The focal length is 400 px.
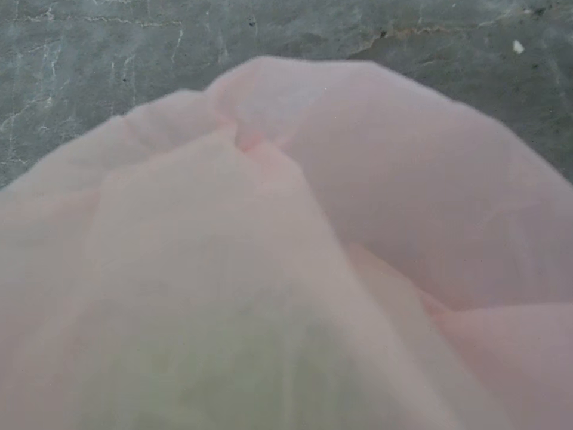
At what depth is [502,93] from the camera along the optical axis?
0.15 m

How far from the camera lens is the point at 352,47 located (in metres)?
0.17

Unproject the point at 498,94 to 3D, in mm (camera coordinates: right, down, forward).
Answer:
(73, -39, 150)

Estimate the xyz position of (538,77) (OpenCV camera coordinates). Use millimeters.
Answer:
(85, -43, 148)

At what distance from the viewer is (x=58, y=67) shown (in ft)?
0.70

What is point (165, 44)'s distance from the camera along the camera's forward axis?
197mm

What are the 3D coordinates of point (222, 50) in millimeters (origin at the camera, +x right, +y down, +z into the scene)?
(-31, -71, 187)

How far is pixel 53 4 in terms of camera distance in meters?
0.23

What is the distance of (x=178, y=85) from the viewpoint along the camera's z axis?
0.19 meters

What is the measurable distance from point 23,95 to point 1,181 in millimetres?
49

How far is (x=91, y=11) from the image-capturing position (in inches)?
8.62

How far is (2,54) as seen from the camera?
0.23 m

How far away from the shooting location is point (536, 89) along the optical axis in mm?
147
